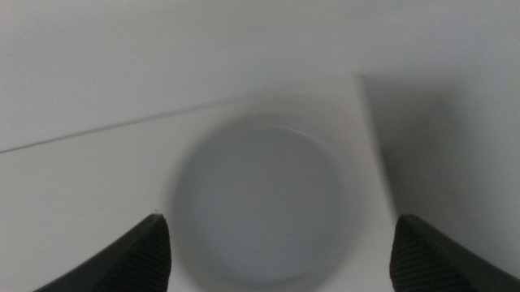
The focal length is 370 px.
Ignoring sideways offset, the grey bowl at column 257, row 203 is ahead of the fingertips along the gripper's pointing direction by 22.9 cm.
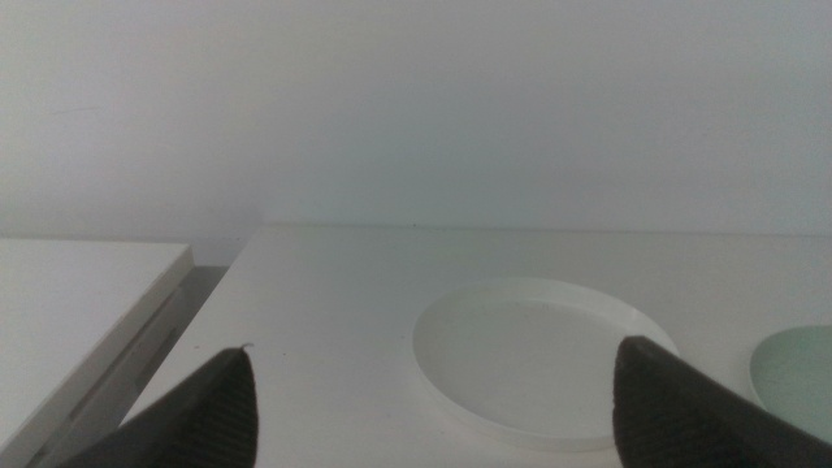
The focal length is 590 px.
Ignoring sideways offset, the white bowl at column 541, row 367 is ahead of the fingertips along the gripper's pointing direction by 25.2 cm.
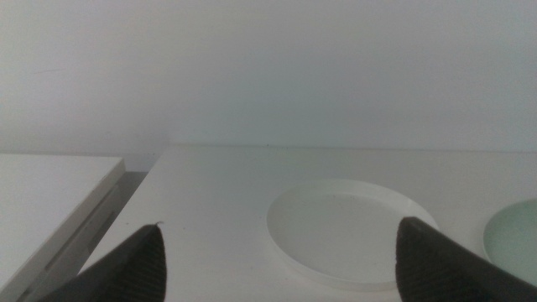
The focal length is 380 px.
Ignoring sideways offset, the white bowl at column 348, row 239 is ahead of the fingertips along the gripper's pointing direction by 24.7 cm.
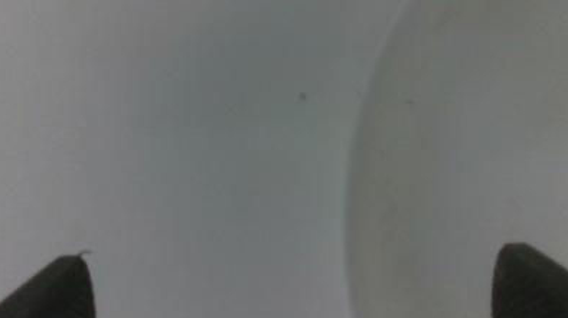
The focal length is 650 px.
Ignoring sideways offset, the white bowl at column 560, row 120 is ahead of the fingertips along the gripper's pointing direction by 5.2 cm.
